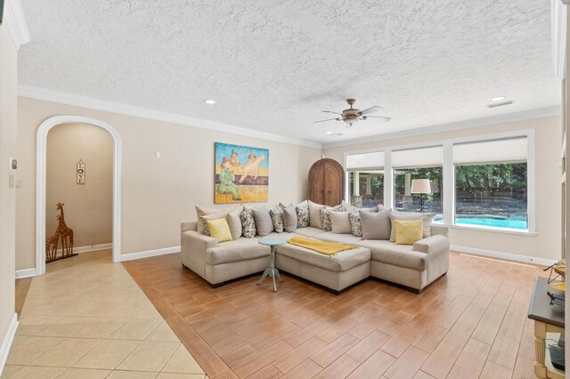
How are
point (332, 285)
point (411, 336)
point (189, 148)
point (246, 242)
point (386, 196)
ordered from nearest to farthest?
point (411, 336) → point (332, 285) → point (246, 242) → point (189, 148) → point (386, 196)

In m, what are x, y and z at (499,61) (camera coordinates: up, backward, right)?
(1.34, -2.65, 2.25)

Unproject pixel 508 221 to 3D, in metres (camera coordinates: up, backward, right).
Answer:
(-0.58, -4.64, 4.11)

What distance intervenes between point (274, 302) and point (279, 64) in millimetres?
2620

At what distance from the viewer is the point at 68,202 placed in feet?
15.8

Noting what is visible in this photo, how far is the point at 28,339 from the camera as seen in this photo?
2057 mm

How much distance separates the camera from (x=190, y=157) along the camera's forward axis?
196 inches

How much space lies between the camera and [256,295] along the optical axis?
2.95m

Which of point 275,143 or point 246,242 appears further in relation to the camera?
point 275,143

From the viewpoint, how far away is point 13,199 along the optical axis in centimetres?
220

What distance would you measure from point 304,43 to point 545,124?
451 centimetres

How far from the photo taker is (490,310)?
2.60m

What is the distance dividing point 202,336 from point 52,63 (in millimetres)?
3346

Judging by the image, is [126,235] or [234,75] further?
[126,235]

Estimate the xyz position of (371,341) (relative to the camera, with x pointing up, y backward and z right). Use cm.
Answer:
(-125, -208, 72)

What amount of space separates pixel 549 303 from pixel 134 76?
4.32 metres

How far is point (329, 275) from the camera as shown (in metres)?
3.02

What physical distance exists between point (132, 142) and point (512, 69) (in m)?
5.39

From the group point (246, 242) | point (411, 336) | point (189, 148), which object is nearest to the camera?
point (411, 336)

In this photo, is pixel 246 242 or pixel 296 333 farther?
pixel 246 242

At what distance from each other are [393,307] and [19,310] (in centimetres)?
379

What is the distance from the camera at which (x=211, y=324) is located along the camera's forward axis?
233 cm

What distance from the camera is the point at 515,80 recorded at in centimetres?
310
